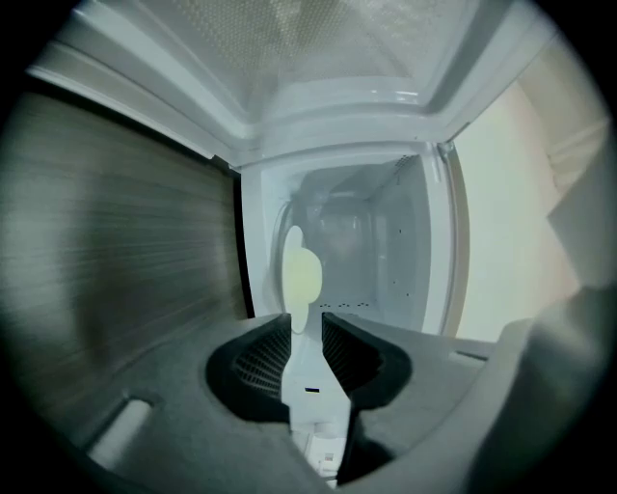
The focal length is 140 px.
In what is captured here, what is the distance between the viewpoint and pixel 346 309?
36.6cm

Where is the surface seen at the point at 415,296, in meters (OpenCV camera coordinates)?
(0.136, 0.066, 0.156)

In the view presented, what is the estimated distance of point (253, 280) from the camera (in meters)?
0.160

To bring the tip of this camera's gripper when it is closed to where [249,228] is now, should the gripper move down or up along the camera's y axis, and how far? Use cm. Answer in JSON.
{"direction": "up", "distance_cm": 7.3}

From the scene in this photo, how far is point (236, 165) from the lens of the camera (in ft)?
0.458

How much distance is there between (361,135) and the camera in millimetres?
109

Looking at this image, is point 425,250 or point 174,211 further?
point 425,250

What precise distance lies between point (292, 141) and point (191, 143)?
8.9 centimetres

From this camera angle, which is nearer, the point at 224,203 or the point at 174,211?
the point at 174,211

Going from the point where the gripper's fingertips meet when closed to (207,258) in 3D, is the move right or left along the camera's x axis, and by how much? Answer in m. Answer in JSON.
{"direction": "left", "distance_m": 0.106}

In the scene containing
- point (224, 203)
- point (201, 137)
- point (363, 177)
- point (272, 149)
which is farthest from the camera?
point (363, 177)

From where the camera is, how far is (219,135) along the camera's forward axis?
3.51 inches

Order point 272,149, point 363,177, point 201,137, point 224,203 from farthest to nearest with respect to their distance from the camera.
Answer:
point 363,177, point 224,203, point 272,149, point 201,137

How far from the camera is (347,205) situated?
38.5cm

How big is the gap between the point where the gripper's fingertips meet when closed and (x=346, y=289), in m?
0.320

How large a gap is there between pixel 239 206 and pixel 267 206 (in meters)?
0.046

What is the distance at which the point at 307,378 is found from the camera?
0.180 m

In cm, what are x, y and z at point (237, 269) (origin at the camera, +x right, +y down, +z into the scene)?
(-8.6, 2.9, 16.5)

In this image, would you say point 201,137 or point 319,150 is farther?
point 319,150

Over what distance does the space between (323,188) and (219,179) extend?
217 mm

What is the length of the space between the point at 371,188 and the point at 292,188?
167 mm

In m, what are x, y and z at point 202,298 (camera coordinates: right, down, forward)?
(-0.099, 0.050, 0.115)

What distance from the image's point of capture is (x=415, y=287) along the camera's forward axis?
0.510ft

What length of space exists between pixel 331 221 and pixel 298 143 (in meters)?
0.294

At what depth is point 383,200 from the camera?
0.902 ft

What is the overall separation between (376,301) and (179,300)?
1.361 ft

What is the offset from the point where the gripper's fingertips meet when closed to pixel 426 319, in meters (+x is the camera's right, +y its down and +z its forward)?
(0.125, 0.031, 0.017)
